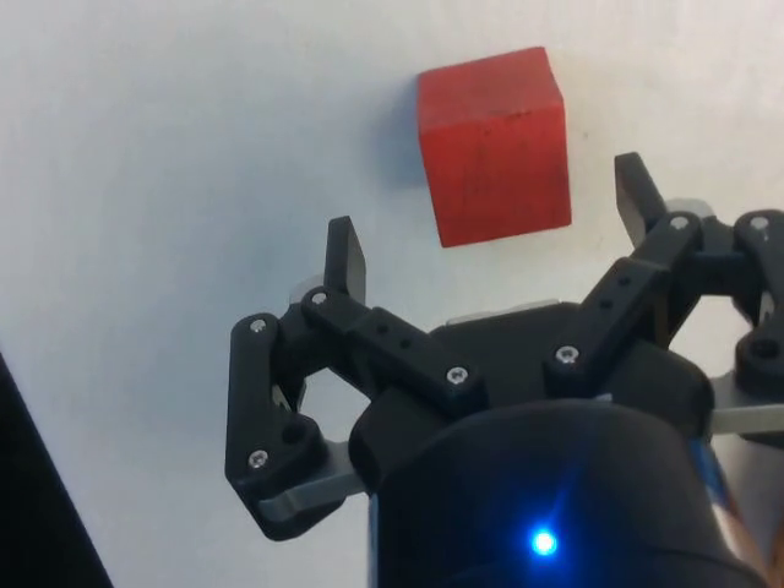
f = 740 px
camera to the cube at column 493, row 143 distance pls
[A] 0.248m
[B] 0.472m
[A]
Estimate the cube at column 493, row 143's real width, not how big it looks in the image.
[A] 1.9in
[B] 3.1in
[A]
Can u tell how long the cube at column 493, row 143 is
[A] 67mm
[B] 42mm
[A]
